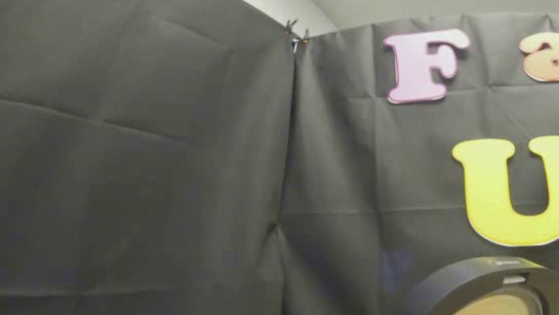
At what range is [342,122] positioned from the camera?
41.78 inches

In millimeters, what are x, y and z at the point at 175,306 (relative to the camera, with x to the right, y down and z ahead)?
(-262, 371, 669)

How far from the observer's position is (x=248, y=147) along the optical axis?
1018 mm

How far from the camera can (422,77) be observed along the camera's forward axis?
0.974m

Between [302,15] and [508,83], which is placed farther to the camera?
[302,15]

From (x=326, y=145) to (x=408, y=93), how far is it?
325mm

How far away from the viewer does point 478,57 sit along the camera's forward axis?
35.37 inches

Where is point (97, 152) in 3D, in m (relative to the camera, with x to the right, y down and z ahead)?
(-0.401, -0.036, 0.646)

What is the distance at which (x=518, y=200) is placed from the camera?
0.662 metres

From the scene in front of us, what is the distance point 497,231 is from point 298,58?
104.5cm

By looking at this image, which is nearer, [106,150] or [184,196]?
[106,150]

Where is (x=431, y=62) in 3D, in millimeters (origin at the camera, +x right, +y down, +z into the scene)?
(477, -390, 980)

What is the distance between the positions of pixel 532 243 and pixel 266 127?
88.5 cm

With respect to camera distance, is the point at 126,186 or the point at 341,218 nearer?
the point at 126,186

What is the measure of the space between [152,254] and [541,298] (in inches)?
28.79

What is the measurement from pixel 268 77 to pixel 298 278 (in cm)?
78.4

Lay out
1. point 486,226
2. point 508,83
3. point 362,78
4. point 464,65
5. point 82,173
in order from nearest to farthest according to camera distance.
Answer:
point 82,173, point 486,226, point 508,83, point 464,65, point 362,78

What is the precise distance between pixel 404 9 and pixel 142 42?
2.618m

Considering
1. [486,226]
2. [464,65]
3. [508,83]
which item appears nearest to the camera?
[486,226]

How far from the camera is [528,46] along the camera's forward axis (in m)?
0.809

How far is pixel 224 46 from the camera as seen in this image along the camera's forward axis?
1034mm

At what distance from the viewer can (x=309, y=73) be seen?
1236mm

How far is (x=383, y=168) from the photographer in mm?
912
